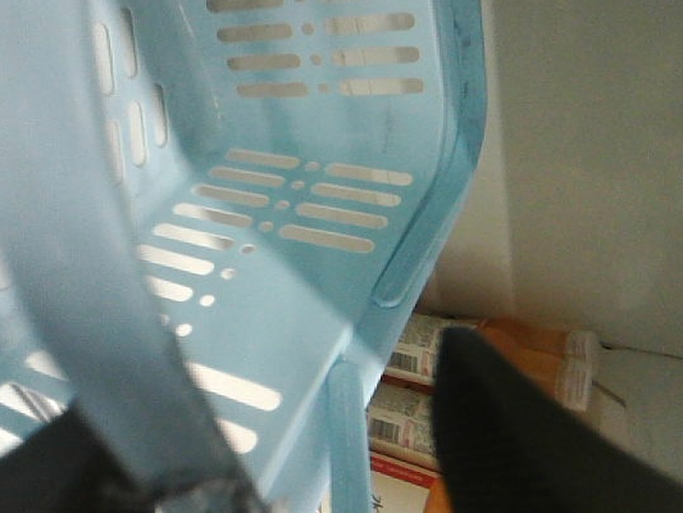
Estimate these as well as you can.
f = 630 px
Is it the spot at x=127, y=398 or the spot at x=223, y=148 that's closer to the camera? Answer in a sentence. -> The spot at x=127, y=398 sits closer.
Which of the spot at x=588, y=28 and the spot at x=18, y=486 is at the greater distance from the camera? Answer in a sentence. -> It's the spot at x=588, y=28.
Which object has the greater depth, the spot at x=431, y=485 or the spot at x=126, y=51? Answer in a sentence. -> My answer is the spot at x=431, y=485.
From the camera, how far is the spot at x=524, y=62? Tell me briefly. -> Looks like 461 millimetres.
